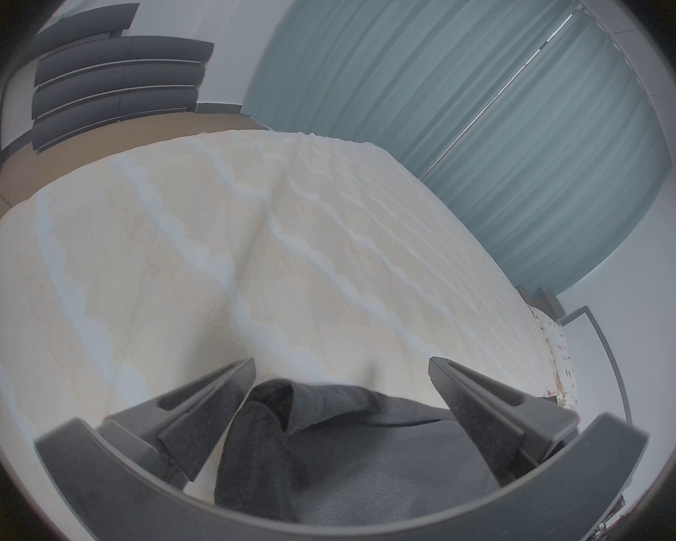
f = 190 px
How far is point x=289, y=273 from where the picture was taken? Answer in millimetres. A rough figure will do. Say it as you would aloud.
one hundred forty-one millimetres
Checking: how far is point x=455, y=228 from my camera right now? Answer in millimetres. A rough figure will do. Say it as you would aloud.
six hundred ninety-four millimetres
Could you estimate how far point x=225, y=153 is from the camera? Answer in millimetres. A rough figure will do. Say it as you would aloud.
one hundred sixty-nine millimetres
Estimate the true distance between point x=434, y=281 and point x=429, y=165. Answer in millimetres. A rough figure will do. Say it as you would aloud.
one thousand two hundred fifty-one millimetres
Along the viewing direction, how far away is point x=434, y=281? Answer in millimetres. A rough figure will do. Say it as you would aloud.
two hundred sixty-eight millimetres
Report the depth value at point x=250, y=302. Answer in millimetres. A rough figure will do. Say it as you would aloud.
one hundred eleven millimetres
